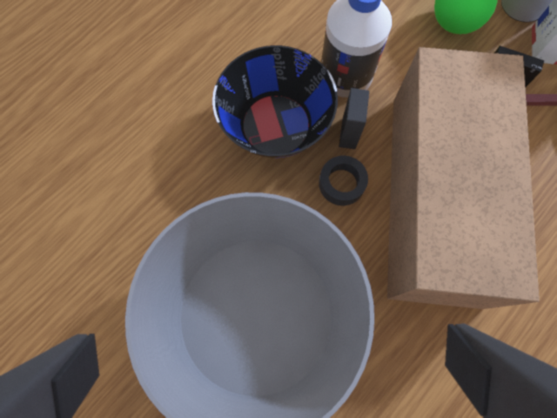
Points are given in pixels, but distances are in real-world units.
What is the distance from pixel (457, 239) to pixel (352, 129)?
0.153 m.

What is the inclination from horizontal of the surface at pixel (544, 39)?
90 degrees.

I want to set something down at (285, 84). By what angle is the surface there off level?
63 degrees.

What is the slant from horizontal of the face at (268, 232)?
71 degrees.

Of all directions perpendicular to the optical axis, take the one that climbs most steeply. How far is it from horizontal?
17 degrees.

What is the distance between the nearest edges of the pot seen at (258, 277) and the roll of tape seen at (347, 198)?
0.058 m.

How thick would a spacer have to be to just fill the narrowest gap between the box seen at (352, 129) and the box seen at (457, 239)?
0.038 m.

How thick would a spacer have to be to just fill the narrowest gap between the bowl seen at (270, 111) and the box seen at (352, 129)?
0.011 m.

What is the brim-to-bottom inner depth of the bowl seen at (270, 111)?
0.056 m.

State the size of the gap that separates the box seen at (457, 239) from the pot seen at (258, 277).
0.034 m.

